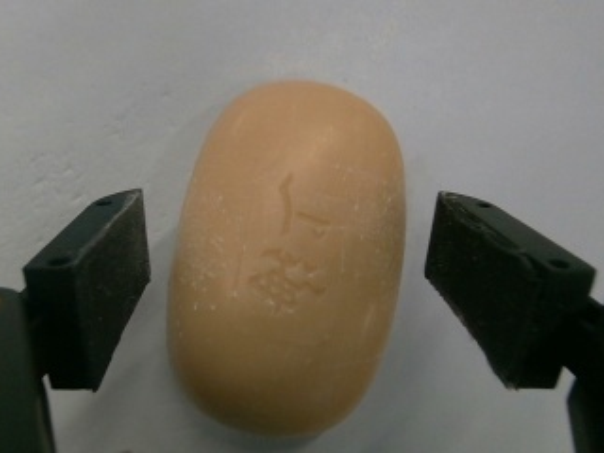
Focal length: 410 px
- Measure the straight-line distance from the point at (520, 251) to the tan soap bar seen at (287, 259). [metres] Just the number.
= 0.046
- Depth of the point at (393, 150) from the viewer, in metres? Just the number.
= 0.100
- Of the point at (48, 233) and the point at (391, 299), which is a longer way from the camera?
= point at (48, 233)
